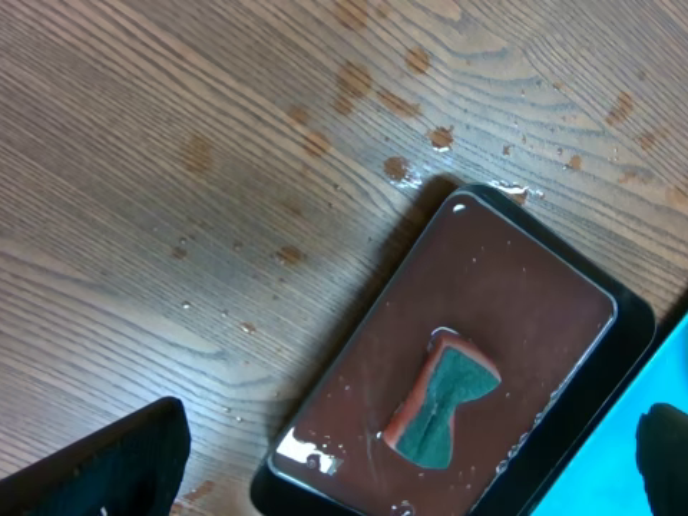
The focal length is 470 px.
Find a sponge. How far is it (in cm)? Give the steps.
Location: (459, 377)
Opposite edges: (414, 461), (472, 345)
Size in the image = sqrt((472 - 414)^2 + (461 - 345)^2) = 130 px
Real size: about 9.4 cm
Distance = focal length * real size / size in the image = 470 * 9.4 / 130 = 34.0 cm
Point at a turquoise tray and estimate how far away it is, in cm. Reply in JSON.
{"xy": [599, 489], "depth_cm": 40.2}
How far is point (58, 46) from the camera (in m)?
0.272
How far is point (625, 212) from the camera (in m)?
0.353
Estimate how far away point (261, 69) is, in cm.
29.3
